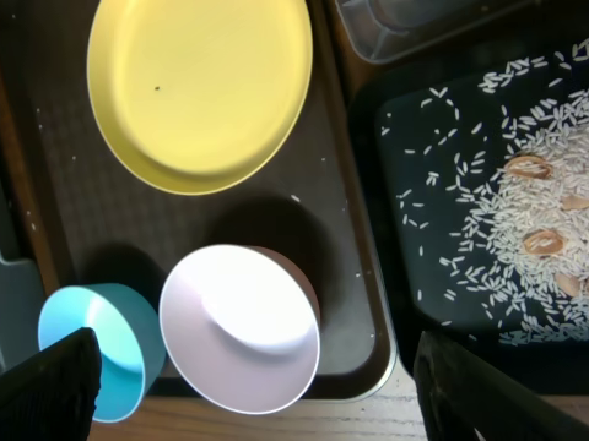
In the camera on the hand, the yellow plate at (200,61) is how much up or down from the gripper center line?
0.055 m up.
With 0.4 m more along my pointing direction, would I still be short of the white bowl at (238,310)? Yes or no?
No.
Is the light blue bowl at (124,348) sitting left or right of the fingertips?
Left.
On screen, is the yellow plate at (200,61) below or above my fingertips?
Above.
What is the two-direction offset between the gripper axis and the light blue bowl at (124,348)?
0.122 m left, 0.195 m down.
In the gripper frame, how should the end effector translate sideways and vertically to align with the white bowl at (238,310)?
0.012 m left, 0.124 m down.
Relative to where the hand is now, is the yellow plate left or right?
Left.
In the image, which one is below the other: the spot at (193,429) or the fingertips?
The spot at (193,429).
